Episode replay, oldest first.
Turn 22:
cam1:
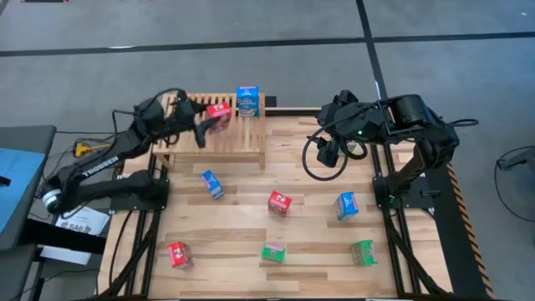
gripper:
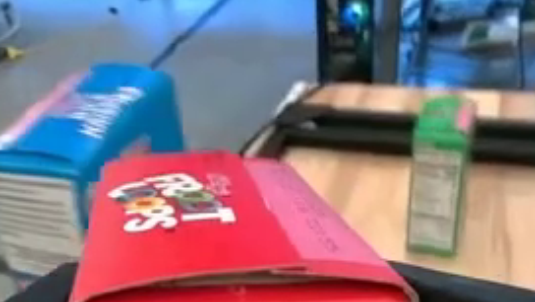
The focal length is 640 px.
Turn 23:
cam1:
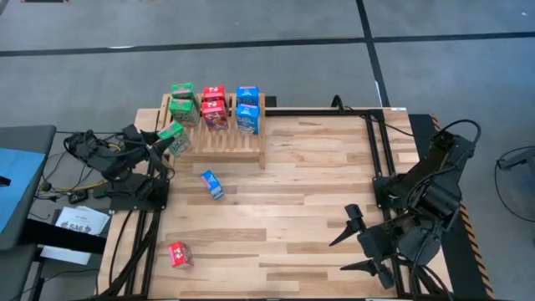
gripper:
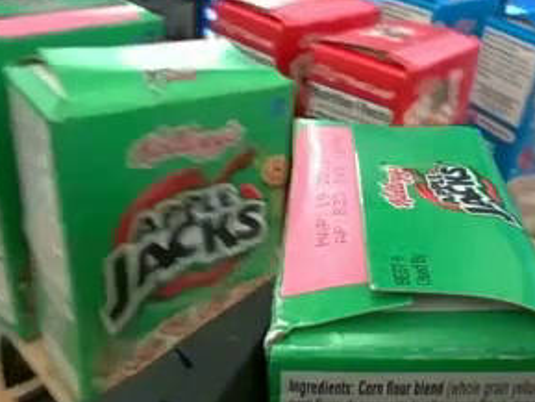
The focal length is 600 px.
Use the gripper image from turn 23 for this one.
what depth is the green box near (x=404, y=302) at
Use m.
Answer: 0.07
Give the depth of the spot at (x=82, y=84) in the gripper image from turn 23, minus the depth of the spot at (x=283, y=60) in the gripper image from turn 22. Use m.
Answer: -3.17
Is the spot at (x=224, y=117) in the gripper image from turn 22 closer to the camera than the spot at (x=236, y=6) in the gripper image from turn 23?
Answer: Nope.
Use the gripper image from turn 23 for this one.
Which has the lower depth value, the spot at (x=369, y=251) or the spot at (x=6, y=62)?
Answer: spot at (x=369, y=251)
